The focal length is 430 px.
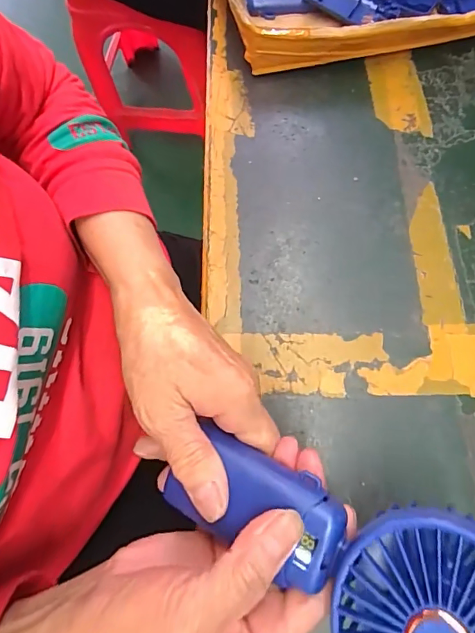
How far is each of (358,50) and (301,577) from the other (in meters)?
0.396

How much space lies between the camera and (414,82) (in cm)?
36.3

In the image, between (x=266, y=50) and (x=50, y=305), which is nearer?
(x=50, y=305)

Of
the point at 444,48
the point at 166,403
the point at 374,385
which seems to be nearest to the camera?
the point at 166,403

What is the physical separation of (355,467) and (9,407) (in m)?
0.218

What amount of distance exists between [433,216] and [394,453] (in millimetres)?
188

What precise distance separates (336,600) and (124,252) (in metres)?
0.207

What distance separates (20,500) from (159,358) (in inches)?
5.58

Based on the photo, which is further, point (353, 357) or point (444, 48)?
point (444, 48)

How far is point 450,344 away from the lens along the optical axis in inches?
12.55

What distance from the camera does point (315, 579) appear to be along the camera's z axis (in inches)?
8.80

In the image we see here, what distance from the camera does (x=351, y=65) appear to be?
14.74 inches

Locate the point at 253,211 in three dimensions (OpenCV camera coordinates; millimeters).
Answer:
(15, -94, 355)

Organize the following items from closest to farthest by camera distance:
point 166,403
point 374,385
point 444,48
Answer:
point 166,403 < point 374,385 < point 444,48

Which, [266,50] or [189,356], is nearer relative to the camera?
[189,356]

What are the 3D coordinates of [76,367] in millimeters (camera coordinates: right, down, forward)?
(-107, 29, 315)

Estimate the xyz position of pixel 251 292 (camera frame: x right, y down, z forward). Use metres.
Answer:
(0.013, -0.024, 0.343)

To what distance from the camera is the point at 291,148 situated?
0.366m

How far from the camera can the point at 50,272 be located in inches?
9.94

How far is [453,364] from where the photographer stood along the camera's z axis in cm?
31.5

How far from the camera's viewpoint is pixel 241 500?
0.774 ft

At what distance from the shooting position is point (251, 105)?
1.233 feet

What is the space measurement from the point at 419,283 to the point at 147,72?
52.08 inches
